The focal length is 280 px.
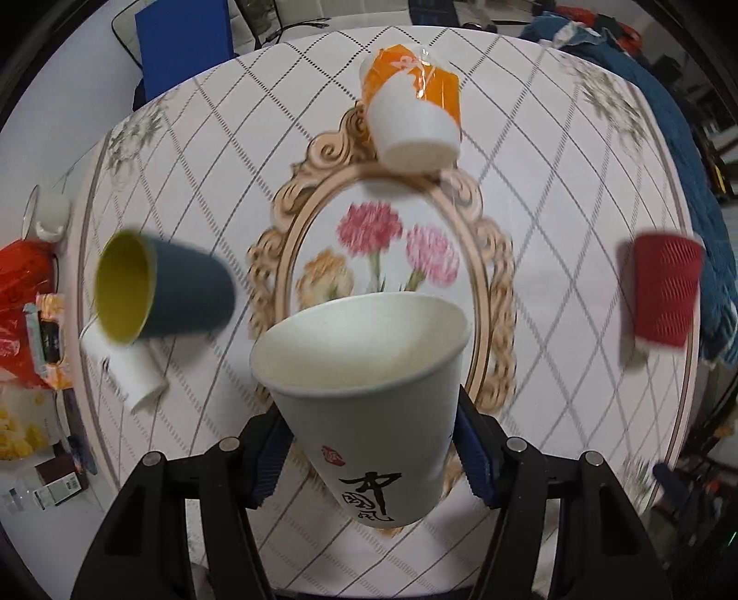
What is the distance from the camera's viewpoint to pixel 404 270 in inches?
9.38

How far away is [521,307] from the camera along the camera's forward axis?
0.768 ft

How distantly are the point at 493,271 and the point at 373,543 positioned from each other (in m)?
0.31

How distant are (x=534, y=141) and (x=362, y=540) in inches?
18.92

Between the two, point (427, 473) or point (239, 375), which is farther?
point (239, 375)

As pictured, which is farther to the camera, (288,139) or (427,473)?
(288,139)

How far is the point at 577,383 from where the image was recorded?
0.758 feet

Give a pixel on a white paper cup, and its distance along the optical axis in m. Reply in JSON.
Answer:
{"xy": [369, 393], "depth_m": 0.063}

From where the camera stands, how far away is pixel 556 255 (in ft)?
0.76

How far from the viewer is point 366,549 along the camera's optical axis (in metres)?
0.24

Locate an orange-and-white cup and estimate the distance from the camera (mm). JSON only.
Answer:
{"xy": [411, 106], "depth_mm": 172}

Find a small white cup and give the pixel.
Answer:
(125,365)

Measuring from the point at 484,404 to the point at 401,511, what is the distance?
0.17 m

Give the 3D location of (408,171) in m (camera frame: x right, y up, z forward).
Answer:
(0.033, 0.123, 0.223)

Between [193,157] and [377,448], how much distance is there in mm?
352

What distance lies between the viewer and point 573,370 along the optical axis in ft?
0.76

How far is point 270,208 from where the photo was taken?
24.3 cm

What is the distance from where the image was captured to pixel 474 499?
0.23m

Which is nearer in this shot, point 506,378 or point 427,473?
point 427,473

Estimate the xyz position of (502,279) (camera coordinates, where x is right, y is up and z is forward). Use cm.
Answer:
(11.9, 3.0, 23.5)
